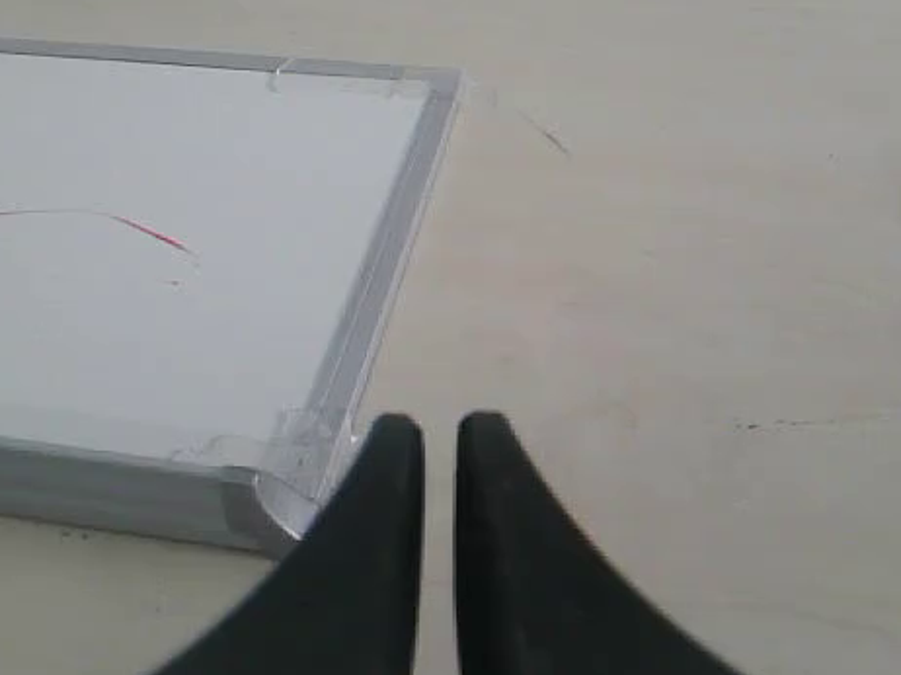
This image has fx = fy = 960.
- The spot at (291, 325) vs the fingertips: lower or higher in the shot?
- Higher.
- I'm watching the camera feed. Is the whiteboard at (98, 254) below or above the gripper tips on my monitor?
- Above.
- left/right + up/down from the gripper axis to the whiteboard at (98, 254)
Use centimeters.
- Left: 14.9 centimeters, then down: 8.2 centimeters.
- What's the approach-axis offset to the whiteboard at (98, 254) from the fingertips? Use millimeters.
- 284 millimeters.
